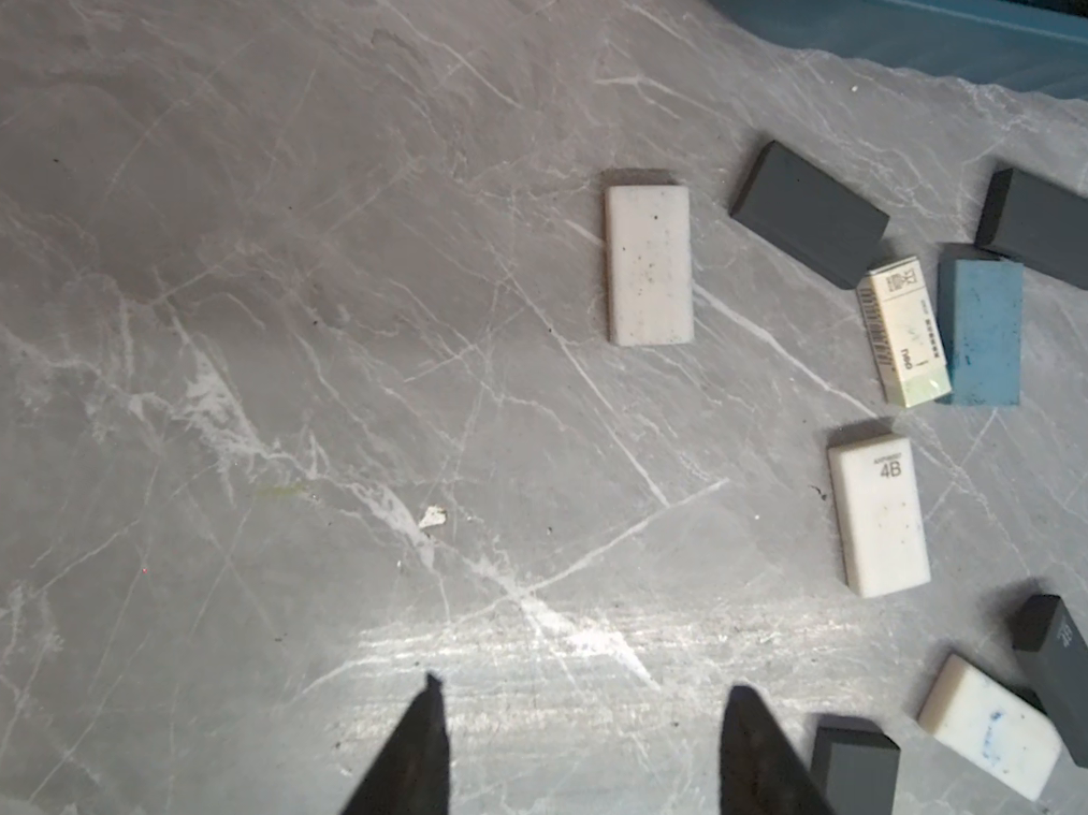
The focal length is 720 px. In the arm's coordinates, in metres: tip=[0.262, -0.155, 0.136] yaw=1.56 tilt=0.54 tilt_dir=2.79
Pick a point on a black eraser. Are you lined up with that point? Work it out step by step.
Black eraser: pixel (853, 776)
Going straight down, the gripper lands at: (511, 516)
Offset right in the image: about 0.105 m
Offset up in the image: about -0.078 m
Image right, in the arm's axes = (cos(yaw), sin(yaw)) = (cos(1.56), sin(1.56)) = (0.011, 1.000)
Image up, in the arm's axes = (-sin(yaw), cos(yaw)) = (-1.000, 0.011)
Move = offset right * image right + offset up * image up = 0.105 * (0.011, 1.000) + (-0.078) * (-1.000, 0.011) = (0.079, 0.104) m
Goal = tip + move = (0.262, -0.155) + (0.079, 0.104) = (0.341, -0.051) m
Distance to move = sqrt(0.079^2 + 0.104^2) = 0.131 m
Lined up (within 0.02 m)? 0.131 >= 0.02, so no
